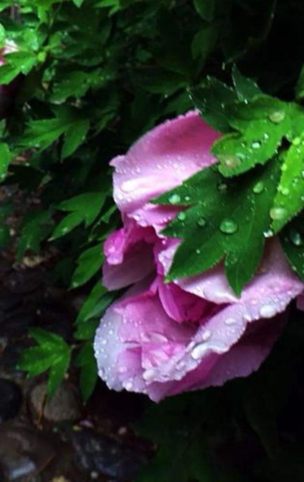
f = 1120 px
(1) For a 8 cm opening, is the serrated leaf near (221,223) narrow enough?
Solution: yes
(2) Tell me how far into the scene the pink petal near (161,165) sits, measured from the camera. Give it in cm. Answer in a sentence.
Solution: In camera coordinates, the pink petal near (161,165) has a depth of 64.8 cm.
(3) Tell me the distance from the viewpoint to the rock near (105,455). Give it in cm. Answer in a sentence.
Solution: The distance from the camera to the rock near (105,455) is 110.5 cm.
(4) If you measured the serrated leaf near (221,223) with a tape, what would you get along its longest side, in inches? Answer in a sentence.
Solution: In real life, the serrated leaf near (221,223) is about 3.4 in long.
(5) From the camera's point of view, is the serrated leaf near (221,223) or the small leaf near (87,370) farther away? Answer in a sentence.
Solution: When the small leaf near (87,370) and the serrated leaf near (221,223) are compared by camera distance, the farther is the small leaf.
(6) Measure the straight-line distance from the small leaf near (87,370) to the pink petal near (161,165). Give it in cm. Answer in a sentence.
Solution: A string stretched from the small leaf near (87,370) to the pink petal near (161,165) would measure 34.4 cm.
